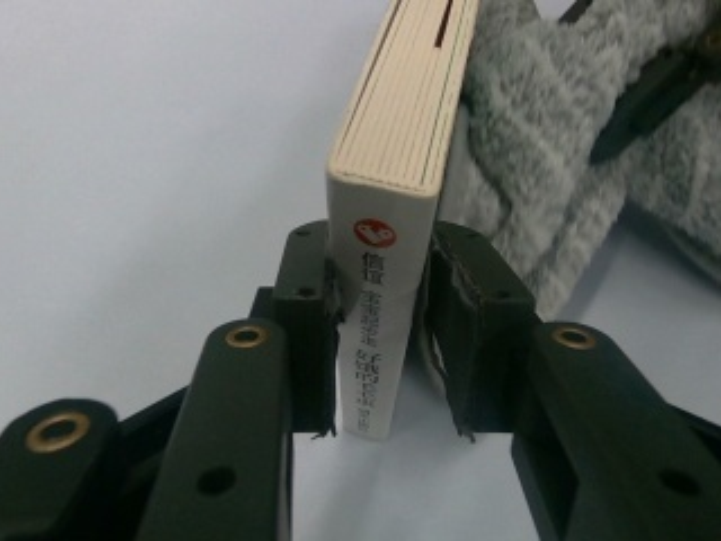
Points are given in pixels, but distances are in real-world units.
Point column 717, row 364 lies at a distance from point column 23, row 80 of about thirty-six centimetres.
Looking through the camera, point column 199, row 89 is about twenty-seven centimetres away.
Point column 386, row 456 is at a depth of seventeen centimetres.
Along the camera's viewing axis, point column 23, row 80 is twenty-six centimetres out.
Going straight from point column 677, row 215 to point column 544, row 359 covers sixteen centimetres.
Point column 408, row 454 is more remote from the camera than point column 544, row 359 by ten centimetres.
